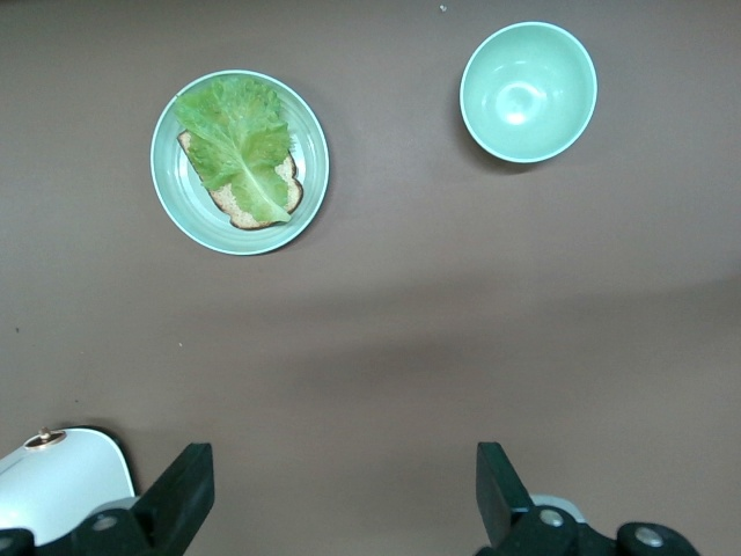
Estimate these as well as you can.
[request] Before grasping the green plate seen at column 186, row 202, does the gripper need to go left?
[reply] Yes.
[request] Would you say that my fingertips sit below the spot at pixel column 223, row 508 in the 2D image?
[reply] No.
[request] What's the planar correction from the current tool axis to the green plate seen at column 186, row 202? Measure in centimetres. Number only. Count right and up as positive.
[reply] (-20.5, 12.4)
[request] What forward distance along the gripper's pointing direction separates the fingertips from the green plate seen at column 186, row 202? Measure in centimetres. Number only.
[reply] 36.0
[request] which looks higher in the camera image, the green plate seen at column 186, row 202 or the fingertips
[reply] The green plate seen at column 186, row 202.
